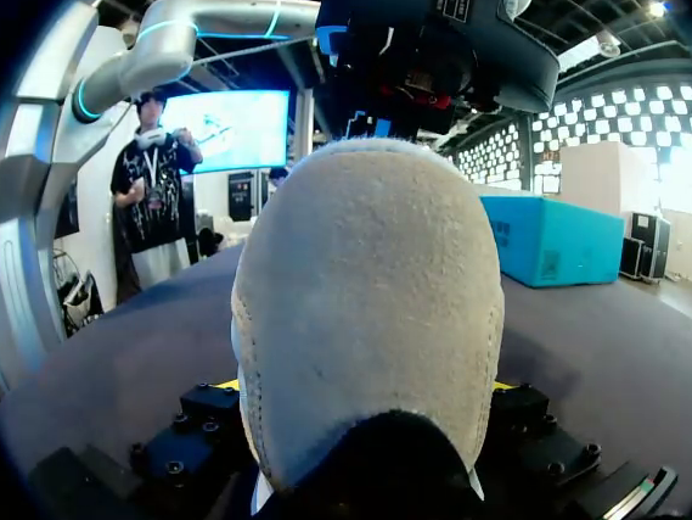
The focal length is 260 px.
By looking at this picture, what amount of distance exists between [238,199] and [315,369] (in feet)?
15.466

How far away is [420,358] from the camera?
0.157 ft

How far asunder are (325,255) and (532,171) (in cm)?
685.7

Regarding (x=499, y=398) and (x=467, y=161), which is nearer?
(x=499, y=398)

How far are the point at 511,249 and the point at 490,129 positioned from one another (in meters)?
7.481

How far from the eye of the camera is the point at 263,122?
5.397 feet

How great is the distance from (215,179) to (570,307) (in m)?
4.613

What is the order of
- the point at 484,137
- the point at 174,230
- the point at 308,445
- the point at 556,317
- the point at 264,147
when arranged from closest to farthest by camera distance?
the point at 308,445, the point at 556,317, the point at 174,230, the point at 264,147, the point at 484,137

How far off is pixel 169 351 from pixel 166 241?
4.150ft

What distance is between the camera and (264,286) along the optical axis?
5.5 centimetres

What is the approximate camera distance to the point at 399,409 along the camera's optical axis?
46 mm

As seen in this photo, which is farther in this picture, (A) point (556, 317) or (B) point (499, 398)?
(A) point (556, 317)

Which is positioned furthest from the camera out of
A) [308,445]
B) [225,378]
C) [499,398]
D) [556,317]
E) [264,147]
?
[264,147]

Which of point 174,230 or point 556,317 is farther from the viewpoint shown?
point 174,230

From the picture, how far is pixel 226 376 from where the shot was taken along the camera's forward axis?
15.8cm

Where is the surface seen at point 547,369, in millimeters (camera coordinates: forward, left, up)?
(138, -155, -82)

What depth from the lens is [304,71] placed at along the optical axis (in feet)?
15.189

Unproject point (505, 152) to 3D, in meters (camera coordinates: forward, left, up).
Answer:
(5.467, -4.172, 2.978)

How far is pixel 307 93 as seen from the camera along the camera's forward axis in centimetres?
507.4

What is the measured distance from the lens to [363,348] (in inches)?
1.88

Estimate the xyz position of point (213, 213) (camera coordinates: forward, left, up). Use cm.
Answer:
(390.9, 226.3, 81.3)

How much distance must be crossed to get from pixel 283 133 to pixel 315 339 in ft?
6.481

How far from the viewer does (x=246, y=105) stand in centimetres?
157.8
